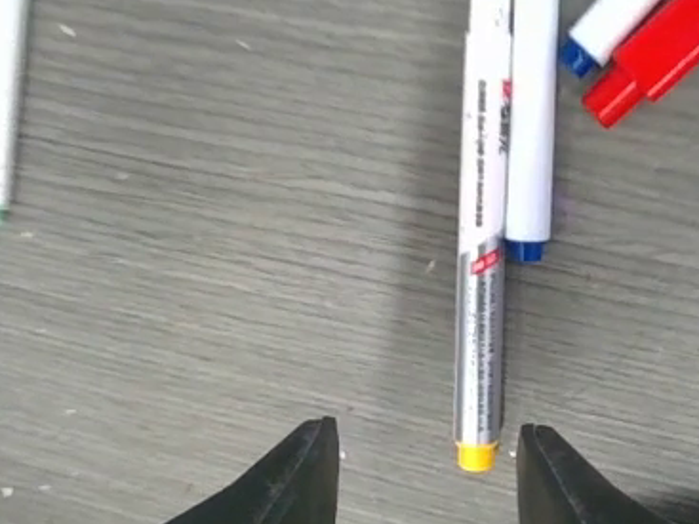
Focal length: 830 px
Query: Which is further off, the surface at x=305, y=372 or the surface at x=477, y=242?
Result: the surface at x=305, y=372
Query: what is distance between the surface at x=338, y=27 and the surface at x=305, y=372
Result: about 82 millimetres
Query: Distance from the surface at x=124, y=44 to the surface at x=311, y=229?
Result: about 61 millimetres
Query: the depth at the surface at x=317, y=223?
Result: about 200 millimetres
Query: please estimate depth for the surface at x=124, y=44
Result: about 205 millimetres
Query: How far back from the lens is the surface at x=311, y=229?
Result: about 201 millimetres
Query: Depth reading at the surface at x=338, y=27?
Result: about 189 millimetres
Query: What depth would a depth sensor at the camera report for the surface at x=248, y=208?
Result: about 204 millimetres
